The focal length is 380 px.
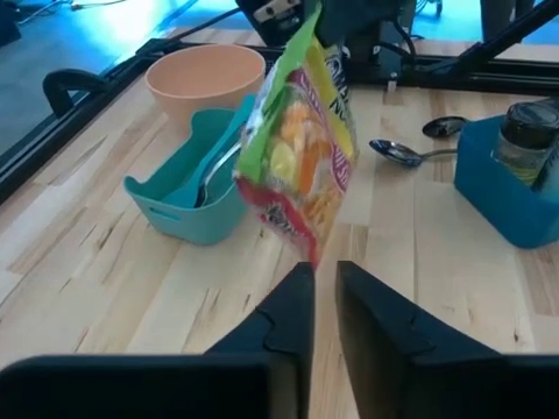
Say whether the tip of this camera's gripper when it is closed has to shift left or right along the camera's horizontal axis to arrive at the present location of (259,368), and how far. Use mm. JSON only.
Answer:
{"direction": "left", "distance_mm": 16}

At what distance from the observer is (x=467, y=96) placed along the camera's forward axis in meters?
0.538

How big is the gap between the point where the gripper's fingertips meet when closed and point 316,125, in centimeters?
9.4

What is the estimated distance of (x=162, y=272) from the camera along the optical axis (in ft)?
1.148

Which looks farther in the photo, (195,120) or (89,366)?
(195,120)

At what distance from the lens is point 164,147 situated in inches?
19.42

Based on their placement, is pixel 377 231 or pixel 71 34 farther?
pixel 71 34

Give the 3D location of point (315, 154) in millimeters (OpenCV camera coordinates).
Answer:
(17, -27, 181)

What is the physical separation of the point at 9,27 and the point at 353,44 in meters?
3.838

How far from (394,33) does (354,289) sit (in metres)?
0.596

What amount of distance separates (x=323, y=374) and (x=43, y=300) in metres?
0.251

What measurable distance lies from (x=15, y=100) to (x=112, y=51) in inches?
32.33

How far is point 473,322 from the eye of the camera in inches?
11.56

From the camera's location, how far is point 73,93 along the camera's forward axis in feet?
1.917

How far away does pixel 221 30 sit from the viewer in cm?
77.0

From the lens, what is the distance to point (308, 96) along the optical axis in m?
0.179

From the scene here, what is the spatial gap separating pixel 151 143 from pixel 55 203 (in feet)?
0.443

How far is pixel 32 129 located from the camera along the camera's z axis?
7.310 feet

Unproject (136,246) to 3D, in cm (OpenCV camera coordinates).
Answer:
(-14.0, 3.6, 37.5)

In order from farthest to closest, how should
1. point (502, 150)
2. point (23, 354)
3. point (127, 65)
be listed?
point (127, 65) → point (502, 150) → point (23, 354)

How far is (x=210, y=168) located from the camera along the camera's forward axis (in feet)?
1.315

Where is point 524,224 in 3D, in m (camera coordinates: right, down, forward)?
(0.217, 0.013, 0.323)

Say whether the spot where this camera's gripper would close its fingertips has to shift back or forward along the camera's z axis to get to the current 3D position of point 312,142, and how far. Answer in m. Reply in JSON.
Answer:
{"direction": "forward", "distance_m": 0.070}

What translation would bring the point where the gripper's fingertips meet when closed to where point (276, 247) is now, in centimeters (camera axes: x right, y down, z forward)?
(-1.7, 1.6, 25.5)

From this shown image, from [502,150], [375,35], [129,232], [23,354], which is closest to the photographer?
[23,354]

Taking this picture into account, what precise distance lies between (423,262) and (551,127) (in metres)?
0.153

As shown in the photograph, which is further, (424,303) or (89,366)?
(424,303)
